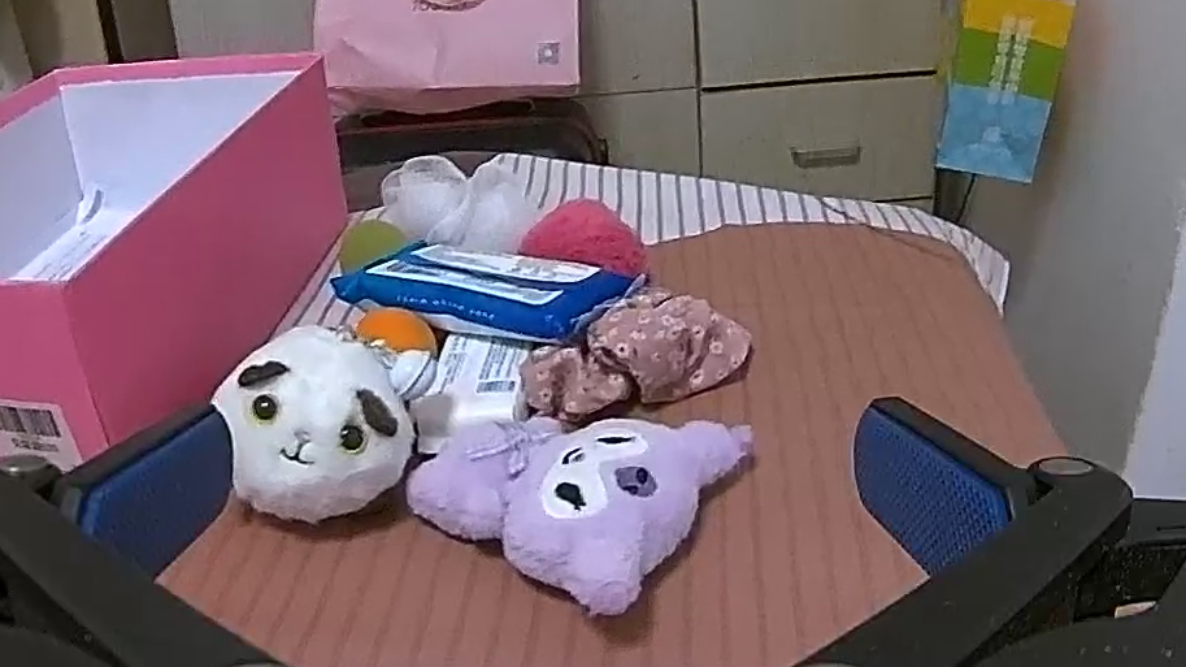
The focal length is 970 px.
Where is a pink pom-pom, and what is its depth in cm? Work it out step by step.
Position in the image: (587, 237)
Opposite edges: (536, 222), (644, 245)
Apparent span = sqrt((644 - 536)**2 + (245 - 222)**2) = 110 px
Actual span ~ 5.6 cm
Distance from the camera = focal length * actual span / apparent span = 970 * 5.6 / 110 = 49.4 cm
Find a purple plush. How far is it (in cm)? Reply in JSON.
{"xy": [594, 503], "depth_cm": 30.5}
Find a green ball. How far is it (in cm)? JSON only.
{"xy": [373, 243], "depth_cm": 50.1}
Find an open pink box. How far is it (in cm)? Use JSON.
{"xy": [100, 302], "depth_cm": 33.0}
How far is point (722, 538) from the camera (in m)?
0.330
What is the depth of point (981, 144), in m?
0.867
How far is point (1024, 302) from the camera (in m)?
1.010
